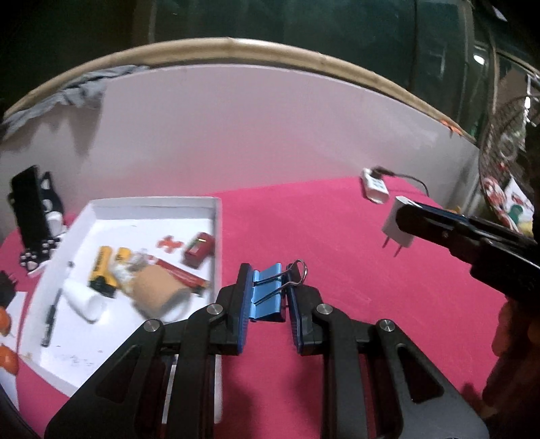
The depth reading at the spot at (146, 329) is 6.2 centimeters.
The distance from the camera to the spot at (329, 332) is 6.6 centimeters.
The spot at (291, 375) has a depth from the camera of 16.3 centimeters.
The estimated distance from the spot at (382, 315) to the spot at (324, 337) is 20.8 centimeters.
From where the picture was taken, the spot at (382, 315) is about 21.6 centimeters away.
